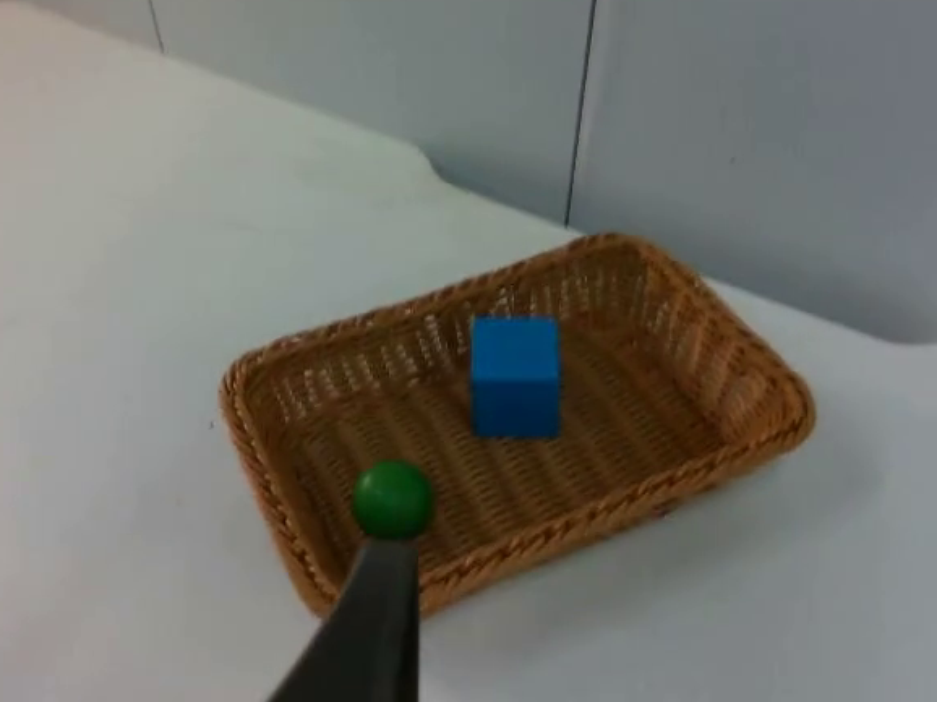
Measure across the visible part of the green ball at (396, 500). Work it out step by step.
True size ≈ 4.2 cm
Edges: (354, 500), (432, 500)
Apparent size = 432 - 354 = 78 px
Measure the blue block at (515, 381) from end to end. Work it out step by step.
True size ≈ 7.1 cm
Edges: (515, 318), (515, 436)
Apparent size = 436 - 318 = 118 px
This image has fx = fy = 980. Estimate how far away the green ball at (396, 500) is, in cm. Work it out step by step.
Depth = focal length · true size / apparent size = 980 · 4.2 / 78 = 52.8 cm
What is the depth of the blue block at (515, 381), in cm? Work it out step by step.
Depth = focal length · true size / apparent size = 980 · 7.1 / 118 = 59.0 cm
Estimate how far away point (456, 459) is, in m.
0.586
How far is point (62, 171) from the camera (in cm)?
81.5
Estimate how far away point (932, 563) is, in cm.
55.0
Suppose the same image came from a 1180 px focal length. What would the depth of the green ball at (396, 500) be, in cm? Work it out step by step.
Depth = focal length · true size / apparent size = 1180 · 4.2 / 78 = 63.5 cm
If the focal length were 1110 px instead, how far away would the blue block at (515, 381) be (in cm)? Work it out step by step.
Depth = focal length · true size / apparent size = 1110 · 7.1 / 118 = 66.8 cm
